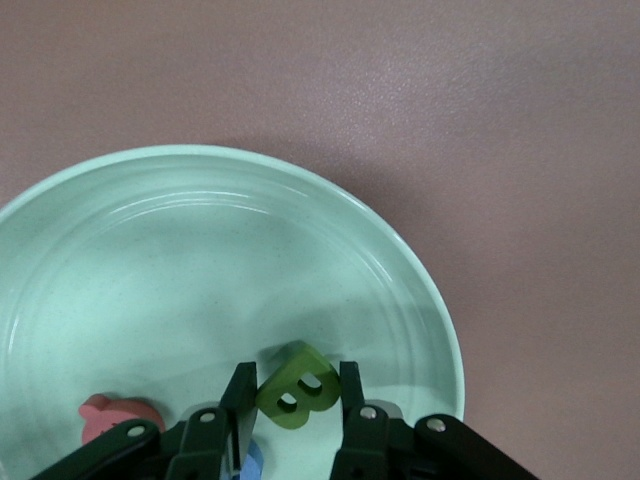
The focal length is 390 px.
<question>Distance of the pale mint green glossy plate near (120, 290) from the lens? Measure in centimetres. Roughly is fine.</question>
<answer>The pale mint green glossy plate near (120, 290) sits about 16 centimetres away.</answer>
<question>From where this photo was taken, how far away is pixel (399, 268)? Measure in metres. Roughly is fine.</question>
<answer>It's about 0.14 metres away.</answer>
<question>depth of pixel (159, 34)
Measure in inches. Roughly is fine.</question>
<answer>About 6 inches.</answer>
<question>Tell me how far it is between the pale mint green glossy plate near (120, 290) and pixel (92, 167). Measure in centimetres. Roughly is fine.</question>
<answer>roughly 5 centimetres</answer>
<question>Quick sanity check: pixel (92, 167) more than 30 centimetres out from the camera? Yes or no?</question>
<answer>no</answer>
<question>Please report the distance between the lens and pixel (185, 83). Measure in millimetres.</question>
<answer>Maybe 146 millimetres.</answer>
